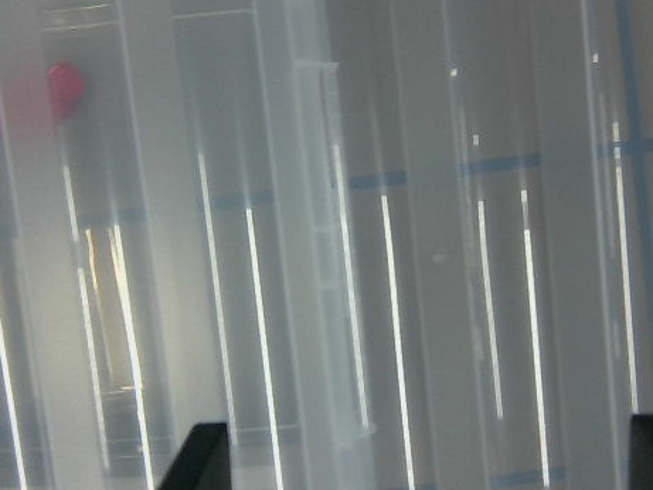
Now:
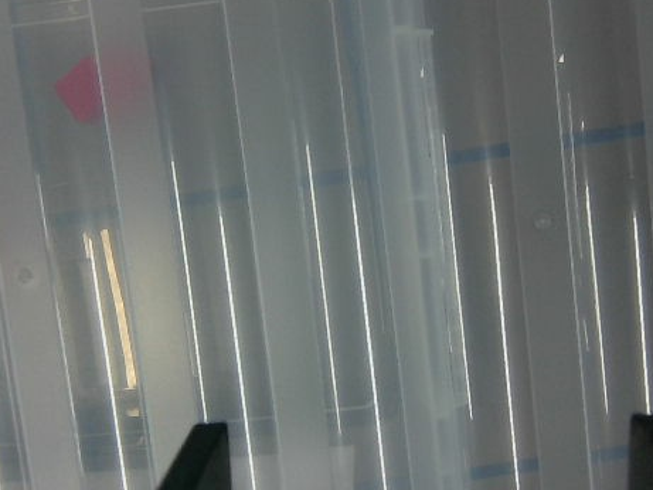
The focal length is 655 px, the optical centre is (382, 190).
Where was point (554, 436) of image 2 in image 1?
[451, 465]
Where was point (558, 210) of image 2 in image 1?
[455, 240]
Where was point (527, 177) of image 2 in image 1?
[424, 207]
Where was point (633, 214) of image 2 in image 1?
[530, 246]
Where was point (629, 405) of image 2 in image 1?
[525, 433]
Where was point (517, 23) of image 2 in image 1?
[415, 54]
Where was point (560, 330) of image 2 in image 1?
[457, 359]
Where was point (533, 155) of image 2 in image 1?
[430, 185]
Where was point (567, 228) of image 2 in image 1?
[464, 258]
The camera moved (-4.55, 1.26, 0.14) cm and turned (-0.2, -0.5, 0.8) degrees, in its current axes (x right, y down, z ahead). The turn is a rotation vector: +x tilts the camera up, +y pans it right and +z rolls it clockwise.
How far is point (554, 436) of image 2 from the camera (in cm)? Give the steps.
Match in image 1: (451, 465)
Lens distortion: small
With the camera's turn undone = (451, 465) rotated by (0.2, 0.5, -0.8) degrees = (460, 462)
Parallax in x = 460 - 554 = -94 px
Pixels from centre = 460 - 382 = 78 px
Depth = (focal length * move right - pixels from centre * move ahead) / parallax = (655 * (-4.55) - 78 * 0.14) / (-94) = (-2980.25 - 10.92) / (-94) = -2991.17 / (-94) = 31.8 cm
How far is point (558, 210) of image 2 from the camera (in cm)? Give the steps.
Match in image 1: (455, 240)
Lens distortion: small
With the camera's turn undone = (455, 240) rotated by (0.2, 0.5, -0.8) degrees = (461, 237)
Parallax in x = 461 - 558 = -97 px
Pixels from centre = 461 - 382 = 79 px
Depth = (focal length * move right - pixels from centre * move ahead) / parallax = (655 * (-4.55) - 79 * 0.14) / (-97) = (-2980.25 - 11.06) / (-97) = -2991.31 / (-97) = 30.8 cm
